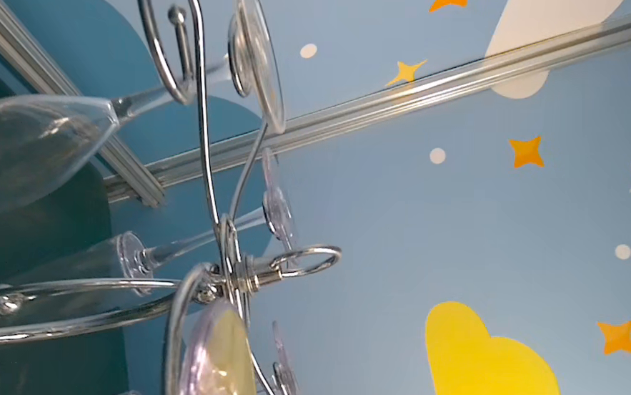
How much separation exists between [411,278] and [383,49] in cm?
32.9

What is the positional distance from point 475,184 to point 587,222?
17.1cm

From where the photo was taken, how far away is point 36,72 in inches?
23.22

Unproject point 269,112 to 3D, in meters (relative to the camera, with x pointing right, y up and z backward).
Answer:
(-0.025, 0.036, -0.258)

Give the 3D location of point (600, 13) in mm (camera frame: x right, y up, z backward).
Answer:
(405, 230, -882)

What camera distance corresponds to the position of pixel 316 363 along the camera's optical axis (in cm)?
78.6

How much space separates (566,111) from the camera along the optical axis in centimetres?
89.9

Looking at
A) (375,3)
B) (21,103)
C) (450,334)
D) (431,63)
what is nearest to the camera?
(21,103)

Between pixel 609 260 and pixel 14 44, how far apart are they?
2.828 ft

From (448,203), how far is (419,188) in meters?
0.052

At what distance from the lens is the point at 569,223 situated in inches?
33.00

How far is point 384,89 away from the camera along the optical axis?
901 mm

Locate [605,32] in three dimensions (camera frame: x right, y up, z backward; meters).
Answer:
(0.428, 0.212, -0.909)

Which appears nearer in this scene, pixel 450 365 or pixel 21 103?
pixel 21 103

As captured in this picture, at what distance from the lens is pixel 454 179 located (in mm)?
876

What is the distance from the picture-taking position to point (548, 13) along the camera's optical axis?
2.781 ft

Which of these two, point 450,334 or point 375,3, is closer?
point 375,3

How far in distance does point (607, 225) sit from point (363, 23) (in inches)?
18.42

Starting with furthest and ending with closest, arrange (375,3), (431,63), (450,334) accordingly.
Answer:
(431,63) > (450,334) > (375,3)

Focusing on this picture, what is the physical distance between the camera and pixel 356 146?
910mm

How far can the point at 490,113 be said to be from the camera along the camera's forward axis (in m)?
0.909

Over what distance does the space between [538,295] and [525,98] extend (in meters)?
0.303

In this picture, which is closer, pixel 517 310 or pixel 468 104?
pixel 517 310
